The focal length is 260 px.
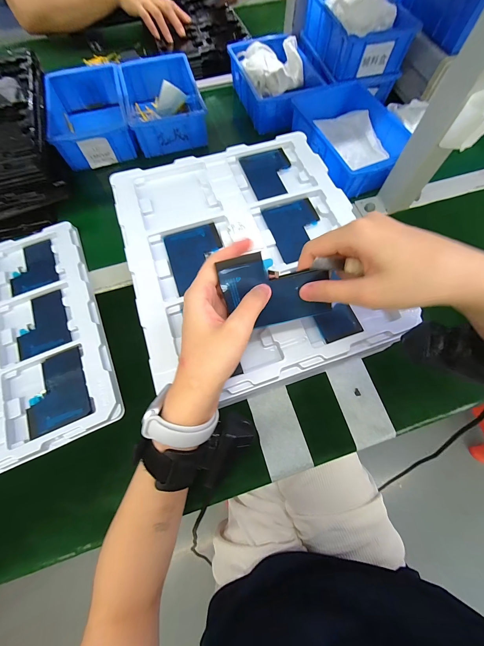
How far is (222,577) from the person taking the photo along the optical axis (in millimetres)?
429

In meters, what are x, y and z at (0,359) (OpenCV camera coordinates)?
(-0.319, 0.048, 0.340)

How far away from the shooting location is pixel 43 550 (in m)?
0.271

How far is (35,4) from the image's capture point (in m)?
0.572

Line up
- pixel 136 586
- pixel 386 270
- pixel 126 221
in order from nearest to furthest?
pixel 386 270, pixel 136 586, pixel 126 221

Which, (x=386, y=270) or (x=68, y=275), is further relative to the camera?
(x=68, y=275)

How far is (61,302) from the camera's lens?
37.5 centimetres

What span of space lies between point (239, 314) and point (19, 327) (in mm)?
354

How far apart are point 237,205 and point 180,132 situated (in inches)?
10.35

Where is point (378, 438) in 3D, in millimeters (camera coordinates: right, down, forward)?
(162, 136, 304)

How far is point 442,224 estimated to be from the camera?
19.94 inches

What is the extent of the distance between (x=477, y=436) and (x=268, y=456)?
1.192 meters

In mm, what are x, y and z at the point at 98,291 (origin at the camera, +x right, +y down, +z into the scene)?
(-210, -46, 378)

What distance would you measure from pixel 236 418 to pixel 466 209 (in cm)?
53.6

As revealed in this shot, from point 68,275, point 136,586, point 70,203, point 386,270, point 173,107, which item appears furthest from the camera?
point 173,107

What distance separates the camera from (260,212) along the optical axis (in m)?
0.334

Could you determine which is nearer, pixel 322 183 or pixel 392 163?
pixel 322 183

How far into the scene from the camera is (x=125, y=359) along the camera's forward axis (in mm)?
362

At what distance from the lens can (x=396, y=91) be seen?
20.44 inches

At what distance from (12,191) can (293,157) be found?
0.444 metres

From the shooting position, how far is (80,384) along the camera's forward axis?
1.054 ft

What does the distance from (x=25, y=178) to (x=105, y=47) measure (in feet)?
1.744

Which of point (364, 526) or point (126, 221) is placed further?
point (364, 526)
